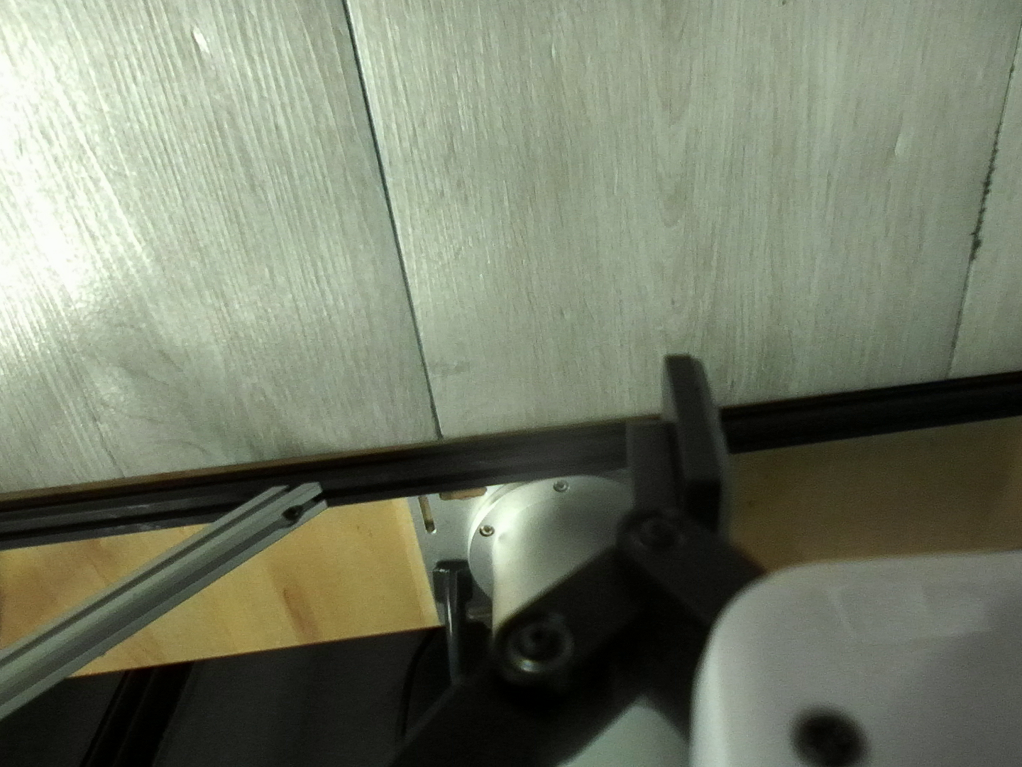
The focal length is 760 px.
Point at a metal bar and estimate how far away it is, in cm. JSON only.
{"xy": [15, 675], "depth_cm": 33.5}
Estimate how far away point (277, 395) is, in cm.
41.5
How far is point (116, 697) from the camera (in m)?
0.79
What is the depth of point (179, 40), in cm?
31.9
